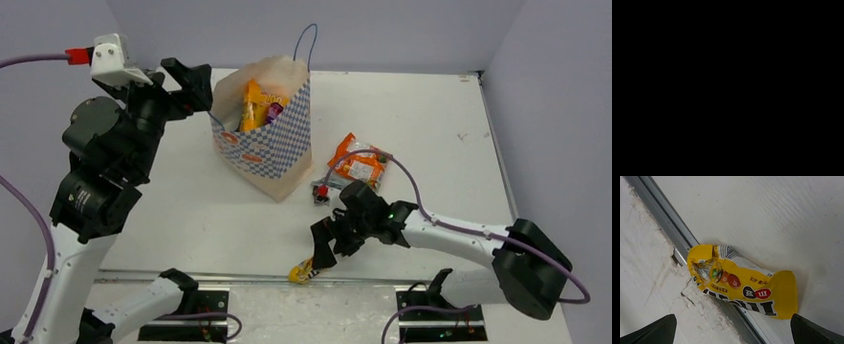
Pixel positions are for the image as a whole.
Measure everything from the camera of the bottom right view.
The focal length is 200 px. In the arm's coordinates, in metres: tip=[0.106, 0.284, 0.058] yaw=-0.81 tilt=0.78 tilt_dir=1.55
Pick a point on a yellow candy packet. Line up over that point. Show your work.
Yellow candy packet: pixel (740, 287)
Going straight down, the gripper lands at: (746, 305)
Gap right in the image ≈ -0.003 m
Gap up in the image ≈ 0.015 m
Image right, in the arm's axes = (cos(yaw), sin(yaw)) = (cos(-0.81), sin(-0.81)) = (0.689, -0.724)
Image up, in the arm's axes = (-sin(yaw), cos(yaw)) = (0.724, 0.689)
Move = gap right × image right + gap up × image up = -0.003 × (0.689, -0.724) + 0.015 × (0.724, 0.689) = (0.009, 0.013) m
Goal = tip + move = (0.106, 0.284) + (0.009, 0.013) = (0.115, 0.297) m
Length of the move = √(0.009² + 0.013²) = 0.016 m
Lined up already (within 0.02 m)? 0.016 < 0.02, so yes
